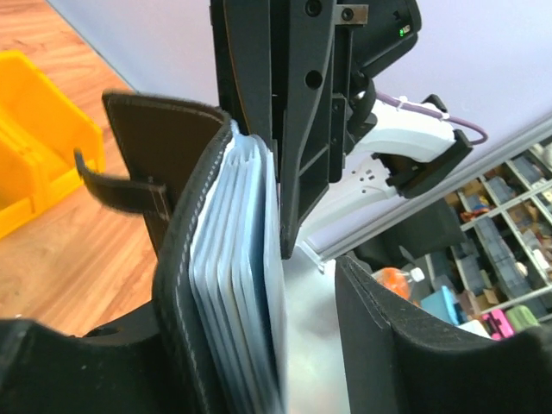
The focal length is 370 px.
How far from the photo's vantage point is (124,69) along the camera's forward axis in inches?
33.02

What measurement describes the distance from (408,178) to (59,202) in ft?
1.568

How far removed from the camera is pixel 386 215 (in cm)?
90.2

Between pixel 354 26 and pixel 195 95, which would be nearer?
pixel 354 26

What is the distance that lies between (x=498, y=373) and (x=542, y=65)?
2.849 ft

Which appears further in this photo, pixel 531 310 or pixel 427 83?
pixel 531 310

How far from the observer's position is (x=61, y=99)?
501 mm

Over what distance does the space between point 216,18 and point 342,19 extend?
0.205 feet

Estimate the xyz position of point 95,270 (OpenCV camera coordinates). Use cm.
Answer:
(-23.7, 8.3, 49.3)

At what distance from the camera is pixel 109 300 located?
1.587 ft

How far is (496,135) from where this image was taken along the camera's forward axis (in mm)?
778

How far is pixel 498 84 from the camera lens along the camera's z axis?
2.385ft

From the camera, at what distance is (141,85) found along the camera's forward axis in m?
0.852

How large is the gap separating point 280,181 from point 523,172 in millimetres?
6065

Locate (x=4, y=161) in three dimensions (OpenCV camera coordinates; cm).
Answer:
(-29.9, -5.0, 41.6)

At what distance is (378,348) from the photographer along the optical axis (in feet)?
0.241

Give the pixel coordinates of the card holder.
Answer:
[173, 285]
